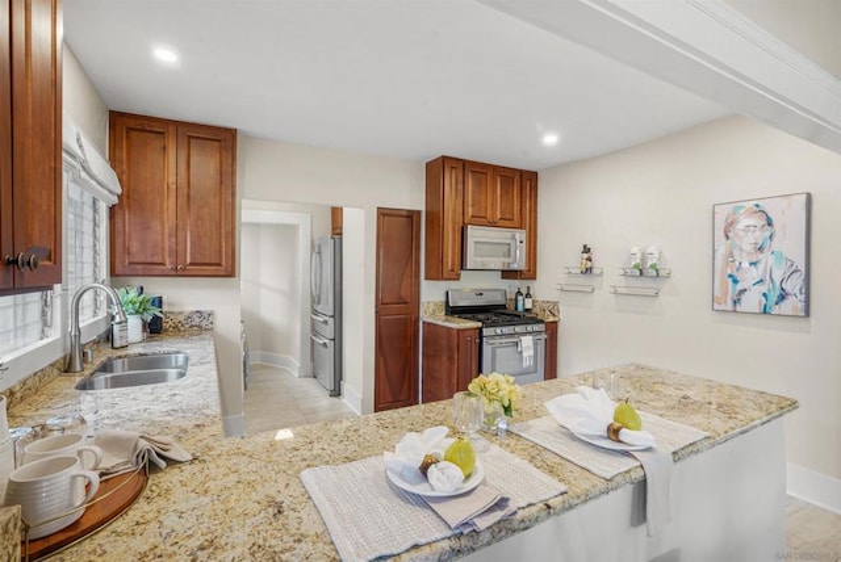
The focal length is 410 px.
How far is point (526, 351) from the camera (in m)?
3.87
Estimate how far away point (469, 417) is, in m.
1.26
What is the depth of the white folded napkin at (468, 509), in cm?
84.5
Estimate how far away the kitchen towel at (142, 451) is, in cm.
102.7
